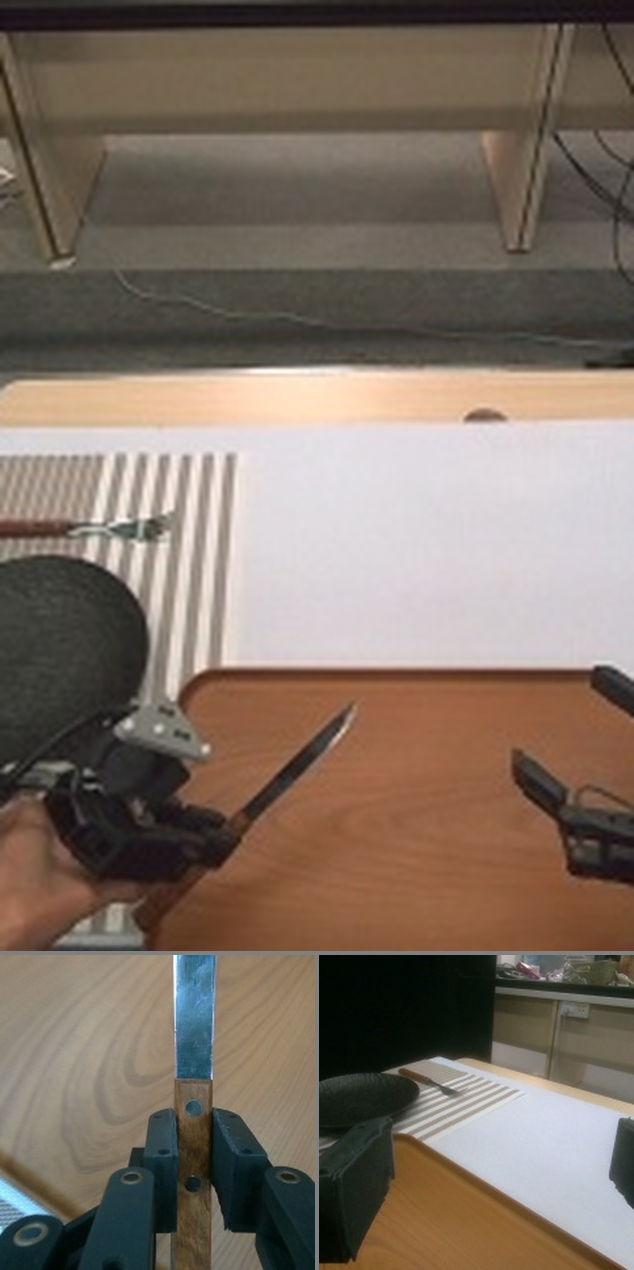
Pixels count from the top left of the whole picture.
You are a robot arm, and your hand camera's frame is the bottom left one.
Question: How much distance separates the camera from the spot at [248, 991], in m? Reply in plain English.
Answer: Seen from the camera, the spot at [248, 991] lies at a depth of 0.204 m.

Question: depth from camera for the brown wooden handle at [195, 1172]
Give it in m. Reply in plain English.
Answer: In camera coordinates, the brown wooden handle at [195, 1172] has a depth of 0.095 m.

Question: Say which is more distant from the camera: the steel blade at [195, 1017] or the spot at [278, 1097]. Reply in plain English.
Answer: Of the steel blade at [195, 1017] and the spot at [278, 1097], the one sitting further away is the spot at [278, 1097].

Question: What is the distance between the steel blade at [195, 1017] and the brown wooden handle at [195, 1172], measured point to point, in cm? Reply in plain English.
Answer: The actual distance between the steel blade at [195, 1017] and the brown wooden handle at [195, 1172] is close to 5.1 cm.

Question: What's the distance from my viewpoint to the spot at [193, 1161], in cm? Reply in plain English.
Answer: The camera sees the spot at [193, 1161] at a depth of 9.5 cm.

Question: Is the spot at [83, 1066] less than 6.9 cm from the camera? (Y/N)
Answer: N.

